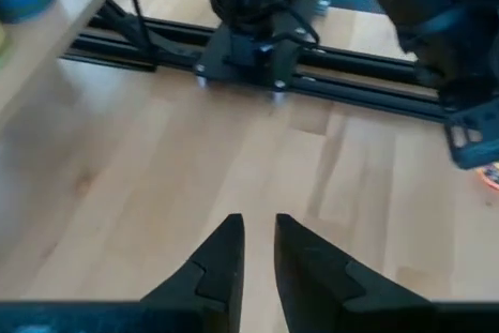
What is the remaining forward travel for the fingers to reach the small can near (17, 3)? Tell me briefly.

Around 242 mm to go.

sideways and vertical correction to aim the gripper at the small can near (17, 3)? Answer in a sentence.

Adjust 197 mm left and 92 mm up.

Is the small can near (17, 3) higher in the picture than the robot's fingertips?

Yes.

